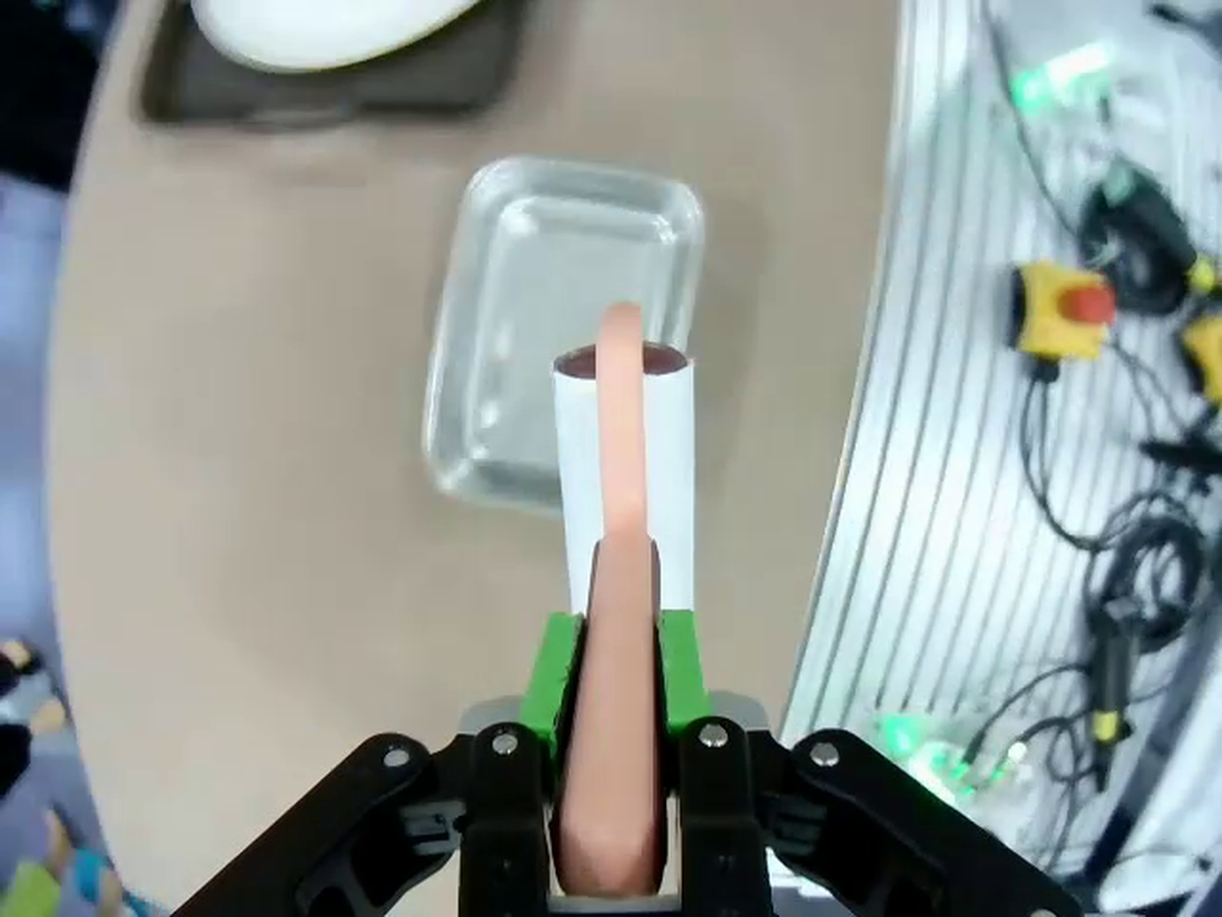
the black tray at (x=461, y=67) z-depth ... 38.2 centimeters.
